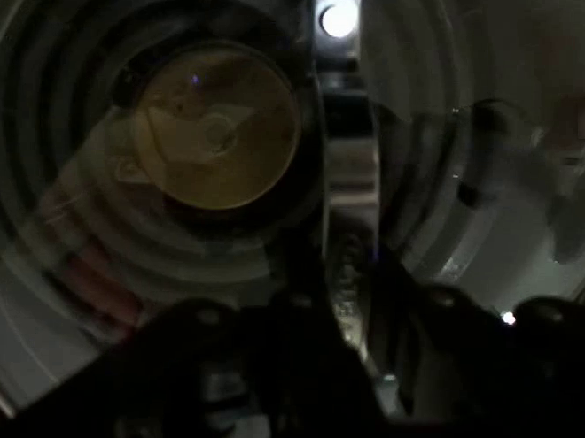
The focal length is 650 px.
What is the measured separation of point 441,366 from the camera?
110 mm

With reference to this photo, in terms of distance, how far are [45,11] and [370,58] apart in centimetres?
11.9

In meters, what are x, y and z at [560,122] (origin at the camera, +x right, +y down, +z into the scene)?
(0.096, -0.035, 0.250)

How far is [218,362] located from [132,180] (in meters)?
0.148

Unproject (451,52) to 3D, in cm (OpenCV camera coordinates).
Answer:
(5.8, -6.2, 24.7)

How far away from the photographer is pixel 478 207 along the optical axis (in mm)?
265

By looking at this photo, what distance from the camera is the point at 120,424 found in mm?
92

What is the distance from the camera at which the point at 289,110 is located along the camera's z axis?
0.242m

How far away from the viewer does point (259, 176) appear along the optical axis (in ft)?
0.811

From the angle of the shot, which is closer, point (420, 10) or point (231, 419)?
point (231, 419)

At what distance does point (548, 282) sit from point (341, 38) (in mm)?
148

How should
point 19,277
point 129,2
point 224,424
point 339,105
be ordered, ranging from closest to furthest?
point 224,424 < point 339,105 < point 129,2 < point 19,277

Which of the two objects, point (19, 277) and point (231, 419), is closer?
point (231, 419)

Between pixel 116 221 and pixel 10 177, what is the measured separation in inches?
1.75

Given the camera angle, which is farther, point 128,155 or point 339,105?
point 128,155

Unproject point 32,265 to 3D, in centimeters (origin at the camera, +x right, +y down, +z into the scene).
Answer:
(-10.4, 1.9, 25.0)

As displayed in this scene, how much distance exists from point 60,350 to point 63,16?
0.132 m

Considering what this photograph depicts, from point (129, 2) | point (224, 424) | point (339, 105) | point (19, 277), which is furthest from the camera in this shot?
point (19, 277)

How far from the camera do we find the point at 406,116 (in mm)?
252

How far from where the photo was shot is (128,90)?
23.6 cm

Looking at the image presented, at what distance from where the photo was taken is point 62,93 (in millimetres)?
233

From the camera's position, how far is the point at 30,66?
22.8 cm

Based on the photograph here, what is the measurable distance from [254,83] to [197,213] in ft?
0.185
